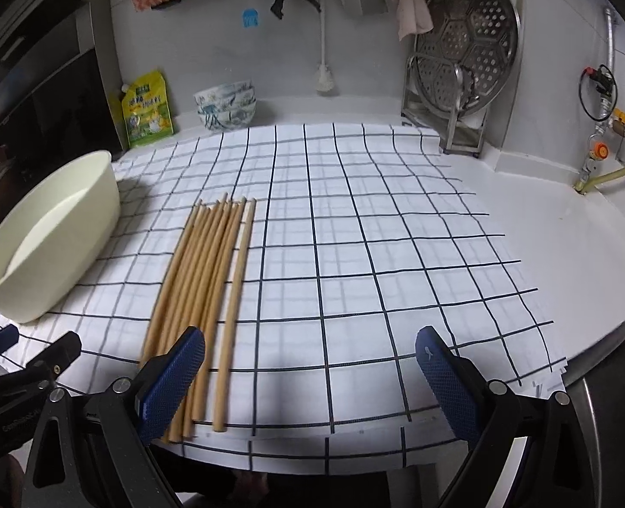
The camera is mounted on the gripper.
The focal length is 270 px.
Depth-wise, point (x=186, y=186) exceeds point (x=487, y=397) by 0.271 meters.
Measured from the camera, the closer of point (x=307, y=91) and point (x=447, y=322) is point (x=447, y=322).
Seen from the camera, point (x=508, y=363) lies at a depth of 0.148 meters.
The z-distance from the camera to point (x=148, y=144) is 0.499 meters.
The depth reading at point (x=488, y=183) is 0.331 meters.
